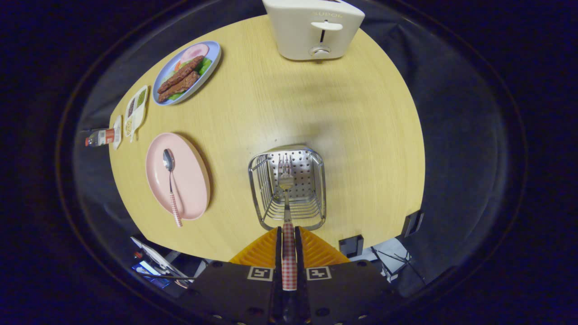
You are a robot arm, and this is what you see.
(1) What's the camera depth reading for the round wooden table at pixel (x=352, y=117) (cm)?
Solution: 22.8
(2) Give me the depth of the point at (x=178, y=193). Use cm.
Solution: 24.7
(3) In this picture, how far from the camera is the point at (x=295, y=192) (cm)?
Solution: 24.3
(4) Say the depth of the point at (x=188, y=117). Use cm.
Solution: 22.5
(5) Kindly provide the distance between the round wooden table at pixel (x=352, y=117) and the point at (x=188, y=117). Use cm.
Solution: 31.8
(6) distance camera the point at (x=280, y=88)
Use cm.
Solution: 21.9
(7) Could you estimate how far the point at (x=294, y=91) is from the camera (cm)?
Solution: 22.0
